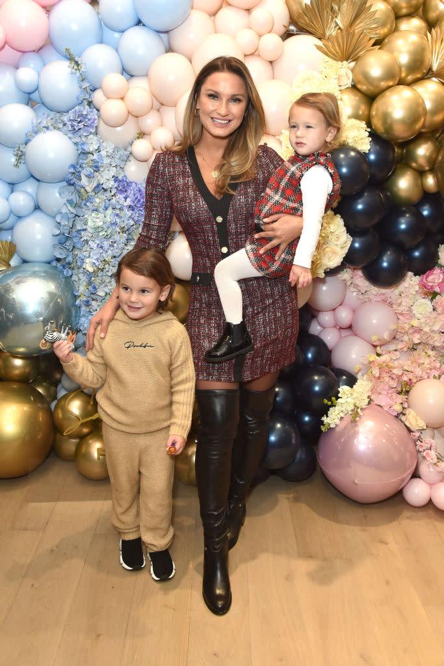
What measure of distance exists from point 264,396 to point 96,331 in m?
0.66

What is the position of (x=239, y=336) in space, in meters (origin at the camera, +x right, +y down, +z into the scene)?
(0.06, 0.01, 1.92)

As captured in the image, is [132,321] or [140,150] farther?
[140,150]

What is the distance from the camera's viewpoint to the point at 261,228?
187cm

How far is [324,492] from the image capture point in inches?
103

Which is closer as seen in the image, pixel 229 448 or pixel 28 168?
pixel 229 448

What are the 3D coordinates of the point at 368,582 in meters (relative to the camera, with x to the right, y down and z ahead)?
(0.54, 0.92, 2.11)

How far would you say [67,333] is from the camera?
2510mm

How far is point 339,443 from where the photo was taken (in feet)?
8.10

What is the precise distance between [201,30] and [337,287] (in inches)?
50.8

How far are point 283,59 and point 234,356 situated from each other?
143cm

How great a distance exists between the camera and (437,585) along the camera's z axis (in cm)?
210

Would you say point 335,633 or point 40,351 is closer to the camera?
point 335,633

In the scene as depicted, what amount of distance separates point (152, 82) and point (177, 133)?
230 millimetres

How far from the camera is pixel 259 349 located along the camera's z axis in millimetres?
1979

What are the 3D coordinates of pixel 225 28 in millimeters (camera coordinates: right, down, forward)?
(14, -1322, 2500)

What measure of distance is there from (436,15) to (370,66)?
0.55m

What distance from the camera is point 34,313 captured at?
2.45 metres

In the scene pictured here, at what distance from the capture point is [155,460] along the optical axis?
2.04 m

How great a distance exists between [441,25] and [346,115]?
2.08 feet

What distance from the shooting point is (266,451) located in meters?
2.46
